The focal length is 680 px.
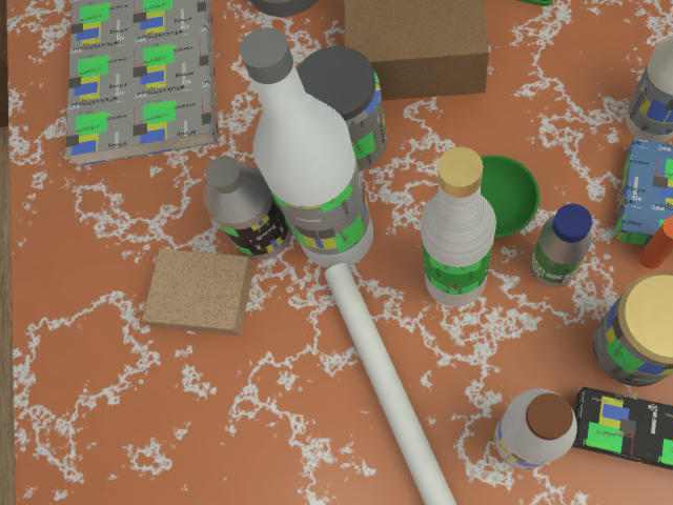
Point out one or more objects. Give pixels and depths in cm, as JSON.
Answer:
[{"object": "bottle", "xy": [535, 429], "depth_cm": 44.6}]

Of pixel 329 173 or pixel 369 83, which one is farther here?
pixel 369 83

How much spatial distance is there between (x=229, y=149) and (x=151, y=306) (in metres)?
0.195

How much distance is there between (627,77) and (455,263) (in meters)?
0.342

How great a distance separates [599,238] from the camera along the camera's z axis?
0.653 m

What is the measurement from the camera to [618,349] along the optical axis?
54.1 cm

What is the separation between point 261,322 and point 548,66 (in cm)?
41.4

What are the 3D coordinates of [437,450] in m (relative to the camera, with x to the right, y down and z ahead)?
(0.092, 0.179, 0.606)

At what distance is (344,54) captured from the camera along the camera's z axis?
25.06 inches

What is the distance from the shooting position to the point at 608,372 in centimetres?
59.7

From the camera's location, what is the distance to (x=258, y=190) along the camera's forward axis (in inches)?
23.93

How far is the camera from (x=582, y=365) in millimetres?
613

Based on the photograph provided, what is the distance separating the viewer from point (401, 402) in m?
0.602

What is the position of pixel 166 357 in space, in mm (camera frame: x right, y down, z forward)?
(-167, 103, 677)

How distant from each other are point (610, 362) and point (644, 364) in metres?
0.053

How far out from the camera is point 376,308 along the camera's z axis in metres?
0.662
